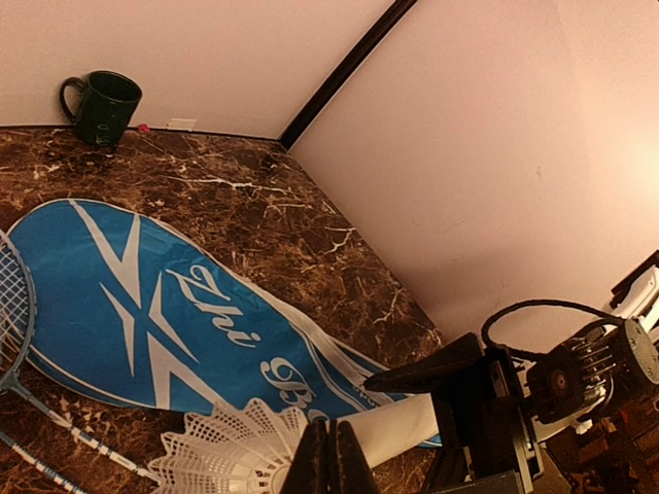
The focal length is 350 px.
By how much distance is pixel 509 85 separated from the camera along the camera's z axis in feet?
2.12

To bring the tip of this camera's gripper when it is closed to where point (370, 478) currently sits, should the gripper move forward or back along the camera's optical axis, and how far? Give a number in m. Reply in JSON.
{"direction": "back", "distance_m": 0.029}

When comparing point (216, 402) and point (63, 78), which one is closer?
point (216, 402)

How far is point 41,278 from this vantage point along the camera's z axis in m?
0.26

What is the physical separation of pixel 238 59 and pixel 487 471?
70.1 cm

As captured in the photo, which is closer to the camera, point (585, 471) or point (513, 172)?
point (513, 172)

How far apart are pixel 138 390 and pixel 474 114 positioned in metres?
0.79

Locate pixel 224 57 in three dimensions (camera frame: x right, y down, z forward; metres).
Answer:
(-0.174, -0.348, 0.563)

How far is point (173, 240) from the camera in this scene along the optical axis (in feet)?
1.28

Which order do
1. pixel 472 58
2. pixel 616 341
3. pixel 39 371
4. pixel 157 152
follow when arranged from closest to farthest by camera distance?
pixel 616 341 < pixel 39 371 < pixel 157 152 < pixel 472 58

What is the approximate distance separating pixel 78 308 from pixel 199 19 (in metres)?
0.46

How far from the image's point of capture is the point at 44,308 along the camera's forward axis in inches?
9.61

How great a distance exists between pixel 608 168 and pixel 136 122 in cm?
93.6

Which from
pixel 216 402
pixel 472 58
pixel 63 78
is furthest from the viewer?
pixel 472 58

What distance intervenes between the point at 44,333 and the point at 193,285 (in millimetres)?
176

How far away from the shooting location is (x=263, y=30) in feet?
1.86

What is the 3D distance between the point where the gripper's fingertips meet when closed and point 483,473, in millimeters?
176

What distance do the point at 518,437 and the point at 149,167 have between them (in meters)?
0.55

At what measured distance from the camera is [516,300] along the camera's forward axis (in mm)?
719

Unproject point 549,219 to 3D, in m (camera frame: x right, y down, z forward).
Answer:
(0.494, -0.063, 0.654)

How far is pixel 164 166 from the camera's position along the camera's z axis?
0.51 m

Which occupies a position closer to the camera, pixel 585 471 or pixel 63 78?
pixel 63 78

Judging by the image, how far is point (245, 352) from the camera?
357mm

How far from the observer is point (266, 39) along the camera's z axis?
0.59 m

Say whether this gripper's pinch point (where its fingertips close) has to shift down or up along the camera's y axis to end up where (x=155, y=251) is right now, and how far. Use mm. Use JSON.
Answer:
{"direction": "up", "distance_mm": 51}

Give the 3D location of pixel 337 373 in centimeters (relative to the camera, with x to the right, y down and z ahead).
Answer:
(2.1, 15.9, 43.3)

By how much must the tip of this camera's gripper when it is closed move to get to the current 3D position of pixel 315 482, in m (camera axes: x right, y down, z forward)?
(-0.004, -0.005, -0.029)
